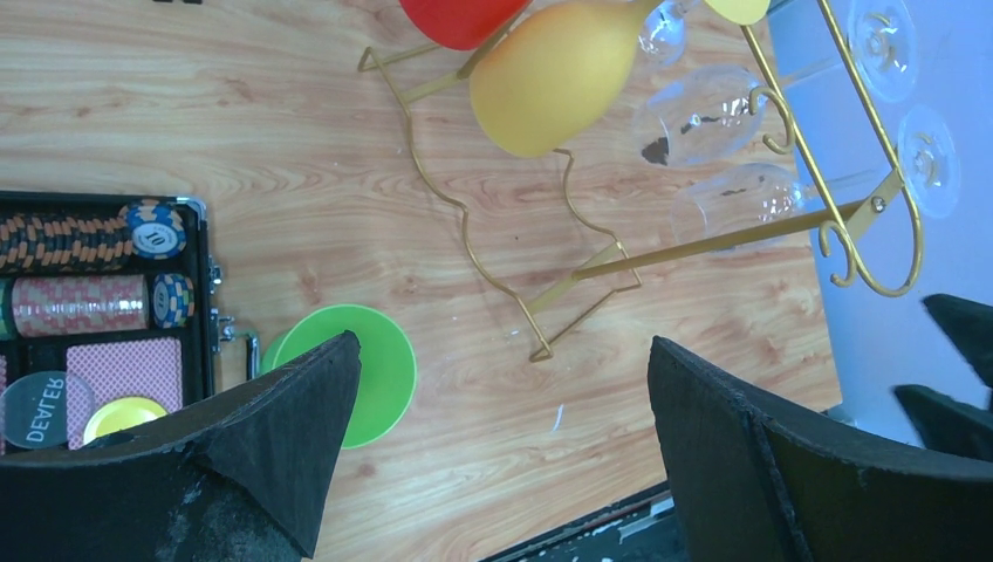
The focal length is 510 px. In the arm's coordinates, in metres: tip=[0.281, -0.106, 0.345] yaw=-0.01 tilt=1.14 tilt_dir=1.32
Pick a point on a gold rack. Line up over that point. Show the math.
Gold rack: at (846, 219)
Going straight down, the gripper lands at: (322, 366)
Offset right in the image ~ 0.211 m
Offset up in the image ~ 0.076 m
Image right, in the arm's axes = (cos(yaw), sin(yaw)) = (cos(-0.01), sin(-0.01)) = (1.000, -0.010)
Image up, in the arm's axes = (-sin(yaw), cos(yaw)) = (0.010, 1.000)
Move = offset right * image right + offset up * image up = 0.211 * (1.000, -0.010) + 0.076 * (0.010, 1.000) = (0.212, 0.074) m
Goal = tip + move = (0.281, -0.106) + (0.212, 0.074) = (0.493, -0.032) m
Distance to move = sqrt(0.212**2 + 0.074**2) = 0.225 m
Lined up before moving (within 0.02 m)? 0.225 >= 0.02, so no
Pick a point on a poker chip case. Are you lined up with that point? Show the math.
Poker chip case: at (139, 327)
Going straight down, the gripper lands at: (322, 366)
Offset right in the image ~ -0.131 m
Offset up in the image ~ 0.023 m
Image right, in the arm's axes = (cos(yaw), sin(yaw)) = (cos(-0.01), sin(-0.01)) = (1.000, -0.010)
Image up, in the arm's axes = (-sin(yaw), cos(yaw)) = (0.010, 1.000)
Move = offset right * image right + offset up * image up = -0.131 * (1.000, -0.010) + 0.023 * (0.010, 1.000) = (-0.131, 0.024) m
Goal = tip + move = (0.281, -0.106) + (-0.131, 0.024) = (0.150, -0.082) m
Distance to move = sqrt((-0.131)**2 + 0.024**2) = 0.133 m
Lined up (within 0.02 m)? 0.133 >= 0.02, so no
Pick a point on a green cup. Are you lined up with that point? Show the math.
Green cup: at (388, 381)
Going straight down, the gripper lands at: (322, 366)
Offset right in the image ~ 0.018 m
Offset up in the image ~ -0.012 m
Image right, in the arm's axes = (cos(yaw), sin(yaw)) = (cos(-0.01), sin(-0.01)) = (1.000, -0.010)
Image up, in the arm's axes = (-sin(yaw), cos(yaw)) = (0.010, 1.000)
Move = offset right * image right + offset up * image up = 0.018 * (1.000, -0.010) + (-0.012) * (0.010, 1.000) = (0.018, -0.012) m
Goal = tip + move = (0.281, -0.106) + (0.018, -0.012) = (0.299, -0.118) m
Distance to move = sqrt(0.018**2 + (-0.012)**2) = 0.022 m
Lined up (within 0.02 m)? 0.022 >= 0.02, so no
